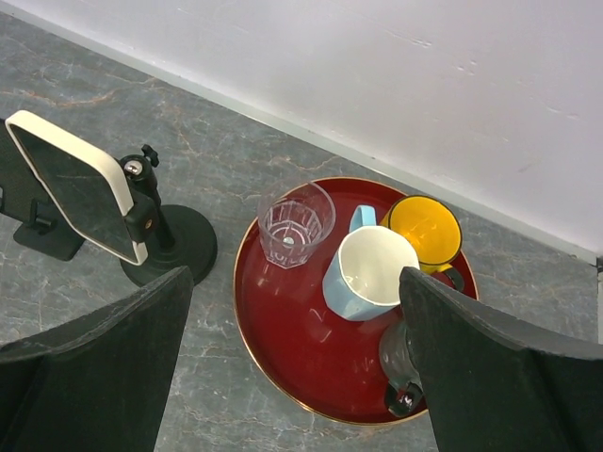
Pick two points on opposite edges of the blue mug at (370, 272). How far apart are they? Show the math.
Real span ≈ 10.7 cm
Edges: (347, 319), (391, 231)
Apparent span = sqrt((391 - 347)^2 + (319 - 231)^2) = 98 px
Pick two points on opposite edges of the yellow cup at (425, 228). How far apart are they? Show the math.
Real span ≈ 8.8 cm
Edges: (399, 199), (453, 259)
Apparent span = sqrt((453 - 399)^2 + (259 - 199)^2) = 81 px
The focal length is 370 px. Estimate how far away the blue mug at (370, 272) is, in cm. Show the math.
Depth = focal length * real span / apparent span = 370 * 10.7 / 98 = 40.4 cm
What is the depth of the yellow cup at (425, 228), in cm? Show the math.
Depth = focal length * real span / apparent span = 370 * 8.8 / 81 = 40.2 cm
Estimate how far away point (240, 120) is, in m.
0.552
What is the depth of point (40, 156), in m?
0.234
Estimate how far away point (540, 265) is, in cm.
52.5
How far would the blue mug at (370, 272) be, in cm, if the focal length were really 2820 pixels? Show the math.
Depth = focal length * real span / apparent span = 2820 * 10.7 / 98 = 307.9 cm
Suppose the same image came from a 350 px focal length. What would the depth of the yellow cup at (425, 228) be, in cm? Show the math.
Depth = focal length * real span / apparent span = 350 * 8.8 / 81 = 38.0 cm
